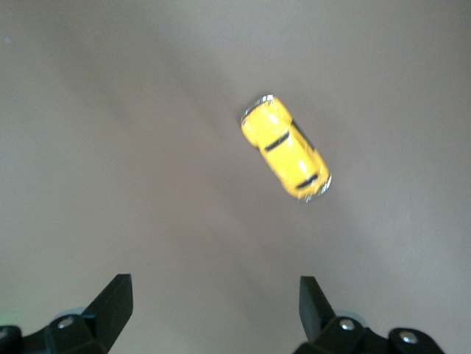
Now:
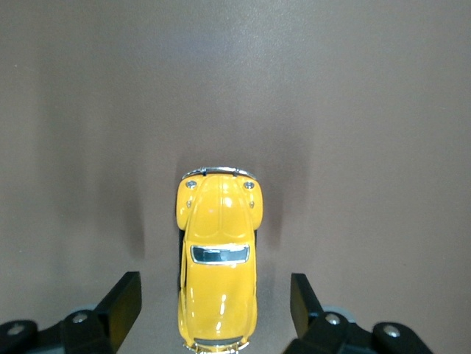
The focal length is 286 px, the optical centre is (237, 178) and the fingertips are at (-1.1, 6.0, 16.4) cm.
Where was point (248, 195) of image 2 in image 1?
[273, 107]
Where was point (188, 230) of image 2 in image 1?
[258, 142]
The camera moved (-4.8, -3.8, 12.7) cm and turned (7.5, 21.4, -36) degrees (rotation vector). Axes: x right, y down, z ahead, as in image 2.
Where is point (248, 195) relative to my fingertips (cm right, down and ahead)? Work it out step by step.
Same point in image 1: (273, 107)
Lens distortion: small
Corrected for the turn = (273, 107) rotated by (-7.5, -21.4, 36) degrees = (195, 145)
Shift in x = 195 − 248 = -53 px
Pixels from centre = 195 − 237 = -42 px
Depth = (focal length × move right − pixels from centre × move ahead) / shift = (286 × (-4.8) − (-42) × 12.7) / (-53) = (-1372.8 − (-533.4)) / (-53) = -839.4 / (-53) = 15.8 cm
Right of the camera = (x − centre x) × depth / focal length = (248 − 237) × 15.8 / 286 = 0.6 cm
Down from the camera = (y − centre y) × depth / focal length = (195 − 178) × 15.8 / 286 = 0.9 cm
Offset = (right, down, depth) − fingertips = (0.6, 0.9, 15.8) − (-1.1, 6.0, 16.4) = (1.7, -5.1, -0.6) cm
Would closing now pinch that exact spot? no
